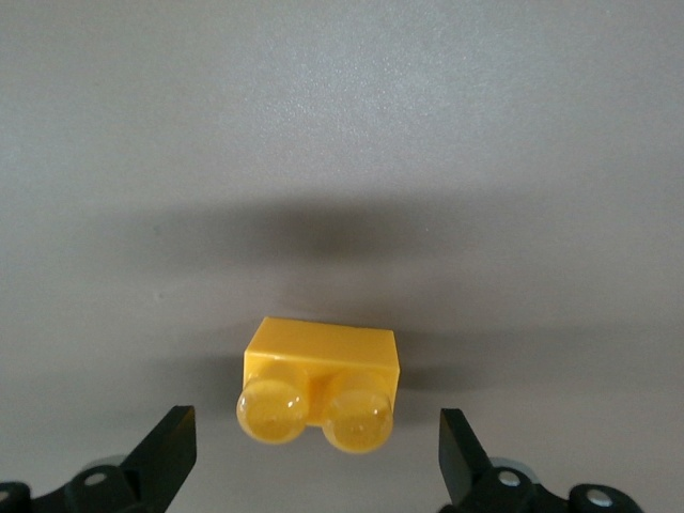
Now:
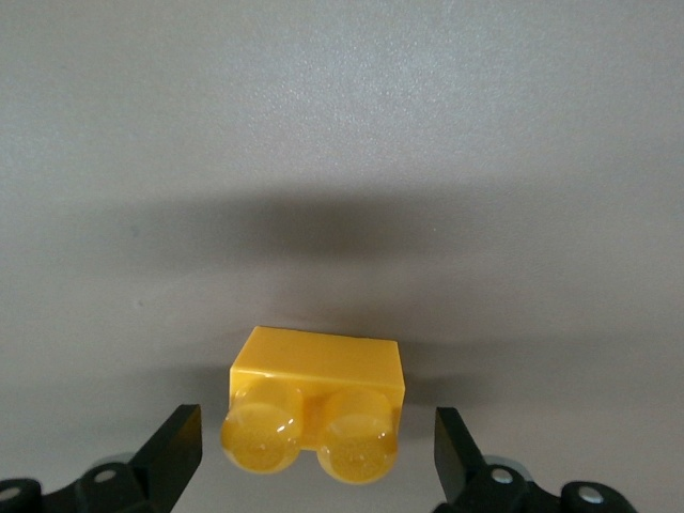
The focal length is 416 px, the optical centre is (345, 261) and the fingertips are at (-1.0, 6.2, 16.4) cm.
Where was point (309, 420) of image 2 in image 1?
[315, 398]
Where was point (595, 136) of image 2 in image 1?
[570, 146]
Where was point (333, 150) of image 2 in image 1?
[336, 158]
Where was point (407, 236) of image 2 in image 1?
[402, 236]
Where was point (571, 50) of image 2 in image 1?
[547, 71]
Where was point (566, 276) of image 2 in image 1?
[551, 273]
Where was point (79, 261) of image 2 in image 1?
[106, 257]
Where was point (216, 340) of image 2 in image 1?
[229, 329]
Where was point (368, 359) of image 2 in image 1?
[367, 345]
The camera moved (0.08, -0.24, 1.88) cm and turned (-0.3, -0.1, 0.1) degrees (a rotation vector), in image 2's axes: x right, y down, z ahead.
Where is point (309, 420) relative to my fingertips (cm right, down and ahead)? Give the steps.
Match in image 1: (315, 398)
Lens distortion: small
With the camera's turn undone = (315, 398) rotated by (0.3, 0.1, -0.1) degrees = (316, 396)
Disparity in y = 396 - 420 = -24 px
Pixels from centre = 396 - 261 = 135 px
Depth = (focal length * move down - pixels from centre * move ahead) / disparity = (416 * (-0.24) - 135 * 1.88) / (-24) = (-99.84 - 253.8) / (-24) = -353.64 / (-24) = 14.7 cm
Right of the camera = (x - centre x) * depth / focal length = (309 - 345) * 14.7 / 416 = -1.3 cm
Down from the camera = (y - centre y) * depth / focal length = (420 - 261) * 14.7 / 416 = 5.6 cm
Offset = (right, down, depth) - fingertips = (-1.3, 5.6, 14.7) - (-1.0, 6.2, 16.4) = (-0.3, -0.6, -1.7) cm
Is that point where the fingertips would close? yes
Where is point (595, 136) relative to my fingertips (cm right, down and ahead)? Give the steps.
Match in image 1: (570, 146)
Lens distortion: small
With the camera's turn undone = (570, 146) rotated by (0.3, 0.1, -0.1) degrees = (571, 143)
Disparity in x = 571 - 595 = -24 px
Pixels from centre = 571 - 345 = 226 px
Depth = (focal length * move right - pixels from centre * move ahead) / disparity = (416 * 0.08 - 226 * 1.88) / (-24) = (33.28 - 424.88) / (-24) = -391.6 / (-24) = 16.3 cm
Right of the camera = (x - centre x) * depth / focal length = (595 - 345) * 16.3 / 416 = 9.8 cm
Down from the camera = (y - centre y) * depth / focal length = (136 - 261) * 16.3 / 416 = -4.9 cm
Offset = (right, down, depth) - fingertips = (9.8, -4.9, 16.3) - (-1.0, 6.2, 16.4) = (10.8, -11.1, -0.1) cm
Is that point where the fingertips would close? no
